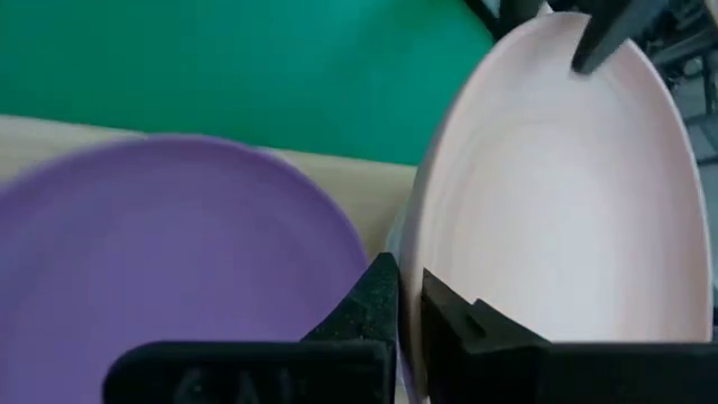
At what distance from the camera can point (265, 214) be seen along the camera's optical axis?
22.0cm

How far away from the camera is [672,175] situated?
191 millimetres

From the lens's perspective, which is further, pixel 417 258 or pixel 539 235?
pixel 539 235

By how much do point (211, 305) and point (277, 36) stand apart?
0.23 m

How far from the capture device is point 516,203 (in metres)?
0.15

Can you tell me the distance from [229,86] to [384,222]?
0.520 ft

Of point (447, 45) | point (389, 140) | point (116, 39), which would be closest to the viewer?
point (116, 39)

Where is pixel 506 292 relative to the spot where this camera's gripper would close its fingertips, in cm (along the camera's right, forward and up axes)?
(4.8, 3.7, -1.7)

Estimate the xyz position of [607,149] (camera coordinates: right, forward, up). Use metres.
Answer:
(0.123, 0.179, 0.027)

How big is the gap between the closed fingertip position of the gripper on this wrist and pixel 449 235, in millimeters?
30

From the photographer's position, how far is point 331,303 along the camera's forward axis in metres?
0.22

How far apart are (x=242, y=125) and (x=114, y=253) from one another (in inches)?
5.34

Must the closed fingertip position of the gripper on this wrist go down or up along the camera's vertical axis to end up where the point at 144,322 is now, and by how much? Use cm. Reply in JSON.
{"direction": "down", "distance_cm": 4.0}

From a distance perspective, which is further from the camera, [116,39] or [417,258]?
[116,39]

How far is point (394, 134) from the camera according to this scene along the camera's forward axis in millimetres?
365

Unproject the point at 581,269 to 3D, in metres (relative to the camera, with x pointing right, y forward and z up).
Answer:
(0.106, 0.173, -0.031)

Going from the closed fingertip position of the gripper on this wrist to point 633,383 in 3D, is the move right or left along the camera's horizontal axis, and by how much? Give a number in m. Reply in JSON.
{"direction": "right", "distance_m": 0.017}

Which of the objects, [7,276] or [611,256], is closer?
[7,276]

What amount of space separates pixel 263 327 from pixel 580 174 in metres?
0.19

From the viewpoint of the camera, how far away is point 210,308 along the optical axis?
0.20 m

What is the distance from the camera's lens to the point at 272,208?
22.0 cm

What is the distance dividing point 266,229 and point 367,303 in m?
0.16

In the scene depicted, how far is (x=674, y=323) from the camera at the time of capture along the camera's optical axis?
18.4 centimetres

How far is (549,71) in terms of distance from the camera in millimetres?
149

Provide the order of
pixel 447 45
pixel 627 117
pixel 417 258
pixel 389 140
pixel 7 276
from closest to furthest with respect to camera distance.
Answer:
1. pixel 417 258
2. pixel 7 276
3. pixel 627 117
4. pixel 389 140
5. pixel 447 45

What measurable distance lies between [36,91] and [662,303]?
366 millimetres

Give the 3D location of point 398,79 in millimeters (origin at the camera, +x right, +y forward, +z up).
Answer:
(40, 384, 133)
